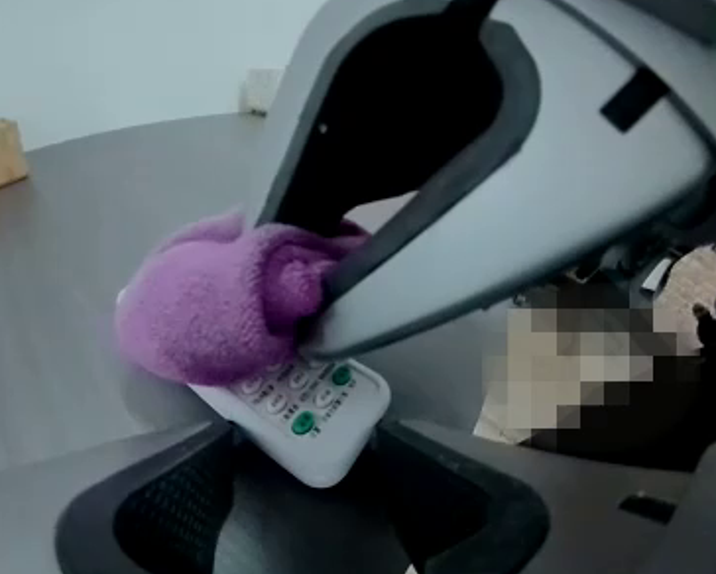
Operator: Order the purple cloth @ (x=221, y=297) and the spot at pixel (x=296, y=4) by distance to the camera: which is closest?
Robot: The purple cloth @ (x=221, y=297).
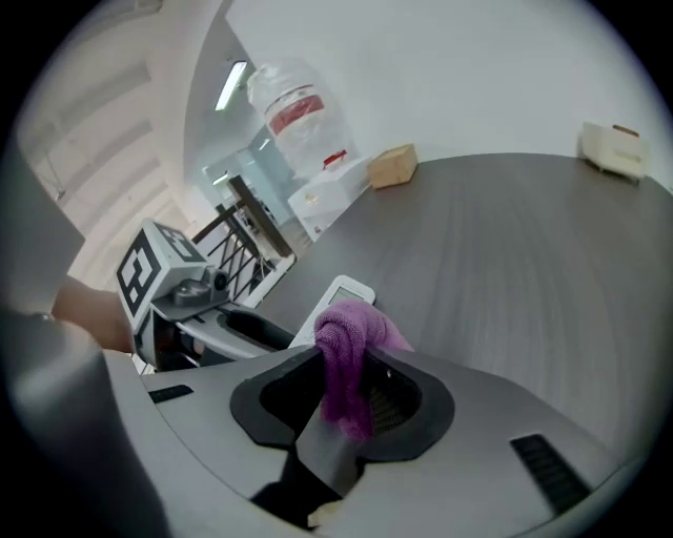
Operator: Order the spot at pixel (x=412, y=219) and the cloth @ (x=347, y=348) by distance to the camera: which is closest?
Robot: The cloth @ (x=347, y=348).
